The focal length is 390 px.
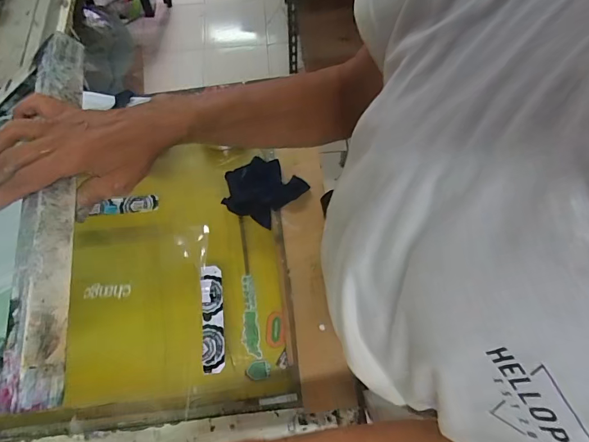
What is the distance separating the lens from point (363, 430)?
415mm

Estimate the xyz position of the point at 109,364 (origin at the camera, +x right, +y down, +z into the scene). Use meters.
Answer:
(-0.322, 0.248, 0.650)

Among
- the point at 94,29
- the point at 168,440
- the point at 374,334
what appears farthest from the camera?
the point at 94,29

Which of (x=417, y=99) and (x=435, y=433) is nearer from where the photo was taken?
(x=417, y=99)

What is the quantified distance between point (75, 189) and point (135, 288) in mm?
382

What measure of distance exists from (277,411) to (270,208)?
30.8cm

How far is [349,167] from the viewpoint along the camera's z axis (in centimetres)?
37.8

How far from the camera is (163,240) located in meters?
0.676

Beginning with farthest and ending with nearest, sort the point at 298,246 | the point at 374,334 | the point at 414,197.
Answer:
1. the point at 298,246
2. the point at 374,334
3. the point at 414,197

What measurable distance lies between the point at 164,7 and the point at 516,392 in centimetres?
198.5

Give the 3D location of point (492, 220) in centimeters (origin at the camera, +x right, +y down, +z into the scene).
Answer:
(10.0, 0.0, 21.0)

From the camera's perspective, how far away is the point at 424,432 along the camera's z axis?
0.396 metres

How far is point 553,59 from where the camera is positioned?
0.630 feet

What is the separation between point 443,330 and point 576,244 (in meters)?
0.091

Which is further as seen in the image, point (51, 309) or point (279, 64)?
point (279, 64)

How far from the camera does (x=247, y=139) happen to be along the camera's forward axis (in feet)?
1.365

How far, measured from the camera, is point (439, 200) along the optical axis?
0.246 m

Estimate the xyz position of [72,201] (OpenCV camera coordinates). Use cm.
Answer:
(-20.5, -1.8, 34.2)

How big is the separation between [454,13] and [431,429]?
36.5 centimetres

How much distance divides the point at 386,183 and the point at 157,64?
5.532 feet

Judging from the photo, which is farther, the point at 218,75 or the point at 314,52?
the point at 218,75

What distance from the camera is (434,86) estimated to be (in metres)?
0.256

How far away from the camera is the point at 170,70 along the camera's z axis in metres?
1.747
